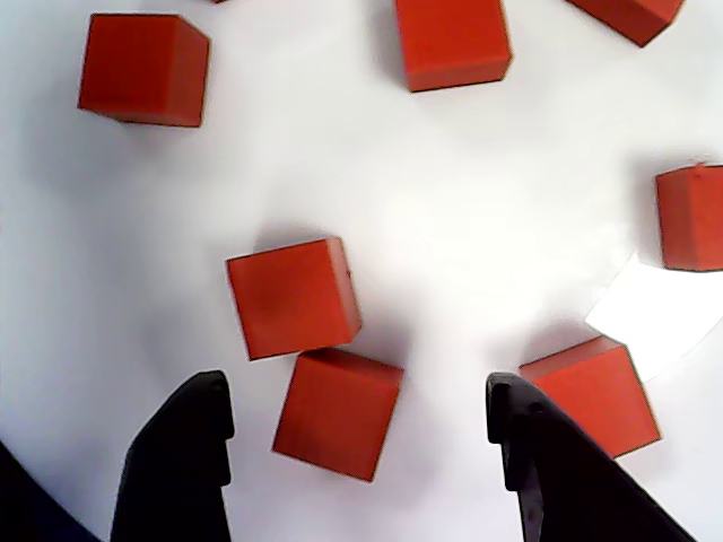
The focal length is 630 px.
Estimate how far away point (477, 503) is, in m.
0.147
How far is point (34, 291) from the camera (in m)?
0.144
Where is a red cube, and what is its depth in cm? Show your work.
Position in the image: (342, 392)
Edge pixels: (287, 396), (388, 426)
Size in pixels = sqrt((388 - 287)**2 + (426 - 396)**2) = 105 px
Real size ~ 2.2 cm
Depth = focal length * real size / size in pixels = 630 * 2.2 / 105 = 13.2 cm
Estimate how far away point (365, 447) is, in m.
0.127
